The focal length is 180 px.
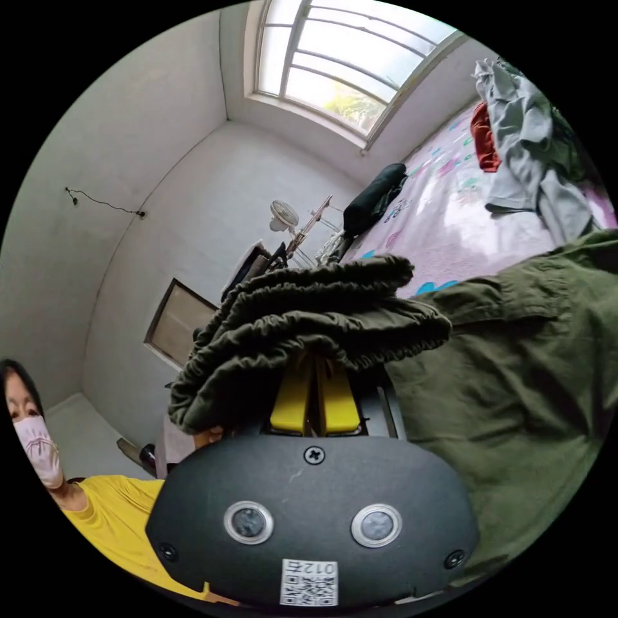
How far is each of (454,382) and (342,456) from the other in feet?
0.568

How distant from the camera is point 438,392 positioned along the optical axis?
0.487ft

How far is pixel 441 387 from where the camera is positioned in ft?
0.487

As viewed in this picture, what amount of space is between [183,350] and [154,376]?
0.528 m

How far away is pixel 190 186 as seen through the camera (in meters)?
1.633

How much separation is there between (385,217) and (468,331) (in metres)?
0.881

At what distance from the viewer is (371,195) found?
918 mm

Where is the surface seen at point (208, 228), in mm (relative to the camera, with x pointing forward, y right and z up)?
(1773, -1127, 972)

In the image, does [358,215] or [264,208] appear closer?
[358,215]

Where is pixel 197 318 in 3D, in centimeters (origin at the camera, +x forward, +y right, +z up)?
(190.8, -129.2, -5.5)

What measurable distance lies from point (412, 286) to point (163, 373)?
2523 millimetres

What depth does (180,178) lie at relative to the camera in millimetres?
1575

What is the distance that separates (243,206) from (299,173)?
855 millimetres

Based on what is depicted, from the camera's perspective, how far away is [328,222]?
1.774 metres

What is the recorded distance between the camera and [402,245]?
47.1 cm

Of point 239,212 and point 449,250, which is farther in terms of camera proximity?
point 239,212

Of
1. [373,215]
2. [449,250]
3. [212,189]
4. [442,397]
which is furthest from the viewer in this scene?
[212,189]

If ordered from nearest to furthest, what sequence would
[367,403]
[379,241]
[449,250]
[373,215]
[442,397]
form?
[367,403] < [442,397] < [449,250] < [379,241] < [373,215]

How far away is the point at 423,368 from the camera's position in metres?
0.182

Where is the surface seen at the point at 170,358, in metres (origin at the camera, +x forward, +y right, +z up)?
(1.862, -1.714, -0.560)

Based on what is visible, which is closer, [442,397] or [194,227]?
[442,397]

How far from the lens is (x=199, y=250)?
177.7 centimetres

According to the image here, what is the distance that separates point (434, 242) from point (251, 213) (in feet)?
6.754
